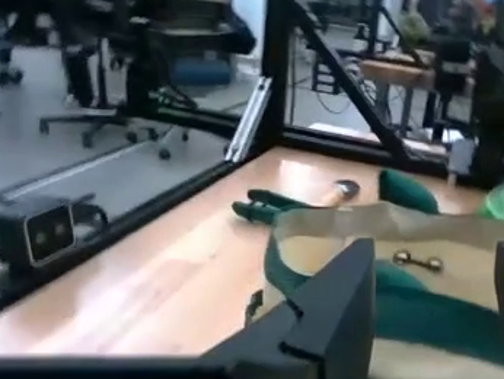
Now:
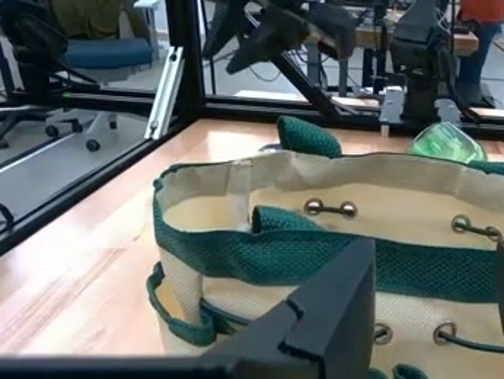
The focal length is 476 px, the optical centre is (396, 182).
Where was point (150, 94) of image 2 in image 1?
[234, 117]
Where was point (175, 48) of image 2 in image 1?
[264, 79]
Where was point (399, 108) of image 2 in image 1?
[468, 159]
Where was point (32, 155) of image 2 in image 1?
[112, 156]
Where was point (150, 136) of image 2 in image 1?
[230, 158]
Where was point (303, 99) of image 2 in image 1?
[374, 139]
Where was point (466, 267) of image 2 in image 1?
out of view
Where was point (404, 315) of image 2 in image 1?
out of view
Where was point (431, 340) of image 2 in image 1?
out of view
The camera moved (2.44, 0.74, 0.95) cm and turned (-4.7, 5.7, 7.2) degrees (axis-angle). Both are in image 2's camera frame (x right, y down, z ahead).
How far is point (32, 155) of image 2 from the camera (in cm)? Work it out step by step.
Same point in image 1: (112, 156)
Lens distortion: small
With the camera's turn undone = (112, 156) rotated by (4.7, -5.7, -7.2) degrees = (38, 155)
Disparity in x = 38 - 32 = 6 px, too small to triangulate
Depth by eye ~ 252.2 cm
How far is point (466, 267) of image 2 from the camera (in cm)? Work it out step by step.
Same point in image 1: out of view, so can't triangulate
Depth by eye ~ 16.6 cm
